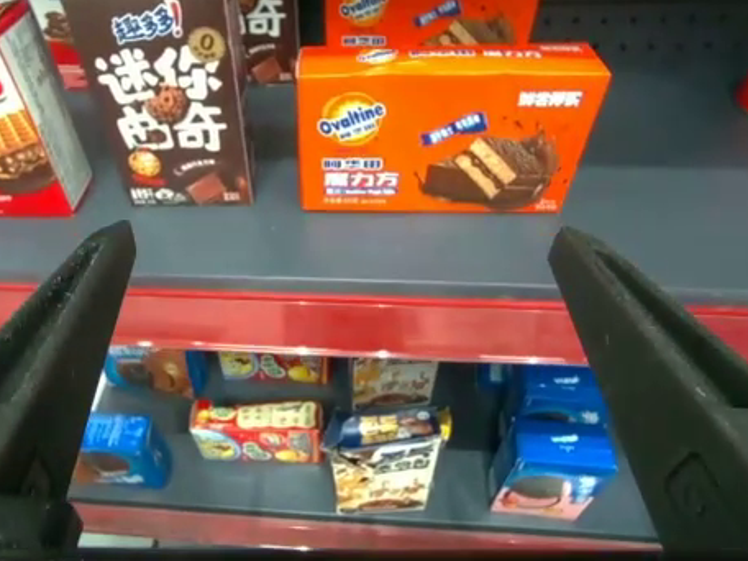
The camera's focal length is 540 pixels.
> check: width of the orange box at pixel (443, 128) < 5.6 cm?
No
> How far do you reckon the brown biscuit box at pixel (156, 27) is from the orange box at pixel (443, 128) (centimetres)? Reply in plain English.
Best guess: 17 cm.
> what depth is the orange box at pixel (443, 128) at
Give it in centimetres. Reply in plain English.
It's 32 cm away.
> Report the longest visible dimension of the orange box at pixel (443, 128). Give it in centimetres. Reply in plain English.
close to 17 cm
